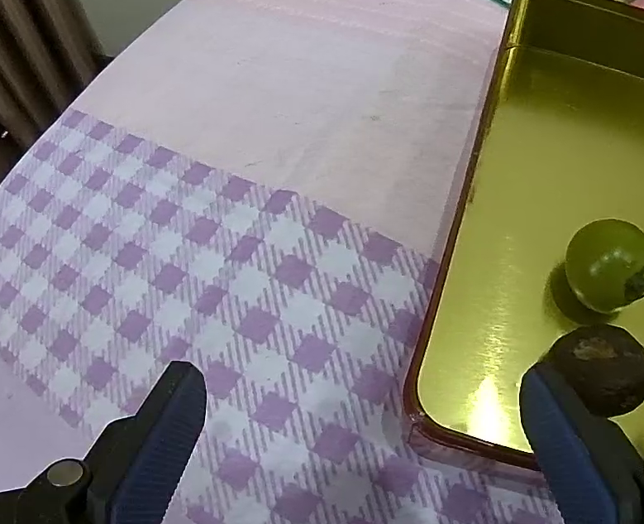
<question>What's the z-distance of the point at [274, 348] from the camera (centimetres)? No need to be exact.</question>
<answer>20</answer>
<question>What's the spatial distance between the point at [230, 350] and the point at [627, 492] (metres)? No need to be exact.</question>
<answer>0.16</answer>
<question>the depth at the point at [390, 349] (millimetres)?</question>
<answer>192</answer>
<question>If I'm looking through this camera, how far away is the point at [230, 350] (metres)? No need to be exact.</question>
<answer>0.20</answer>
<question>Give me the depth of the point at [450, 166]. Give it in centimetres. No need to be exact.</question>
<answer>23</answer>
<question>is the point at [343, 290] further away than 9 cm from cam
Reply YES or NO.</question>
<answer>YES</answer>
